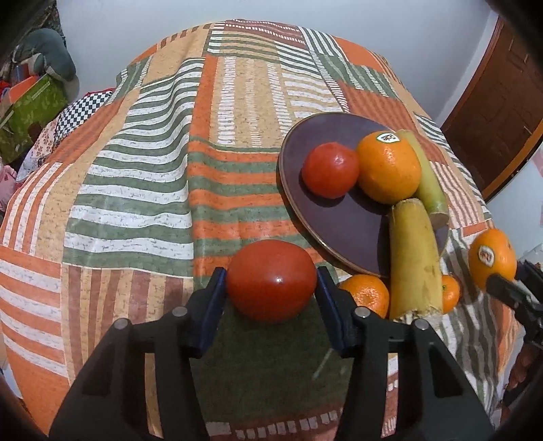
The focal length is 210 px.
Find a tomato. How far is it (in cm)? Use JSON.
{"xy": [270, 276], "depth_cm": 9.6}
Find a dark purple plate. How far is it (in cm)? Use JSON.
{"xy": [349, 225], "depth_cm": 16.2}
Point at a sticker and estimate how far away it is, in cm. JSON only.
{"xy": [387, 138], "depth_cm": 14.4}
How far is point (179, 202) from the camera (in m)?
0.16
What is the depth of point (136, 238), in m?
0.13
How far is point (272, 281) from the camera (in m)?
0.10
